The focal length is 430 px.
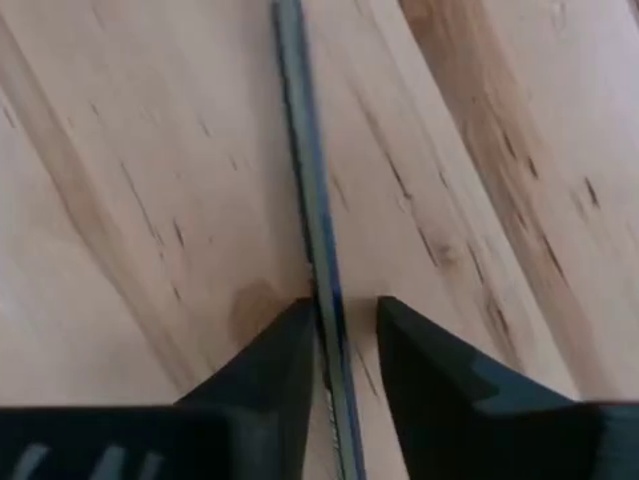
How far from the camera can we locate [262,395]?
0.197 feet

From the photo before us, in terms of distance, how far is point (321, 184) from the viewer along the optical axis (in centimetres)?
10.2

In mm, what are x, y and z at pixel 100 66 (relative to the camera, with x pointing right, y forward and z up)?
(-55, 106, 43)

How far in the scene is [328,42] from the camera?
10.0 centimetres

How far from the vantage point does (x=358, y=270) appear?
0.105m

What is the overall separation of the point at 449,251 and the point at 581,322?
36 millimetres

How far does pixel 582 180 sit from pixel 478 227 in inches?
1.00

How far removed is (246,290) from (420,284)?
43 mm

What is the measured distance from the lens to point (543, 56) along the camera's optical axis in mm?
97

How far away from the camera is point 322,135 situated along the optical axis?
3.98 inches

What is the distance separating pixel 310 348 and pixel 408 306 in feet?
0.084

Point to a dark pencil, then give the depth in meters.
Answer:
(308, 172), 0.101 meters

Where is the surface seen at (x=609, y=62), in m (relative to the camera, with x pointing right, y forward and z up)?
(0.064, 0.096, 0.039)

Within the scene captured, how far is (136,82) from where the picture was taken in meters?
0.106

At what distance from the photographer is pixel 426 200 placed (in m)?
0.104
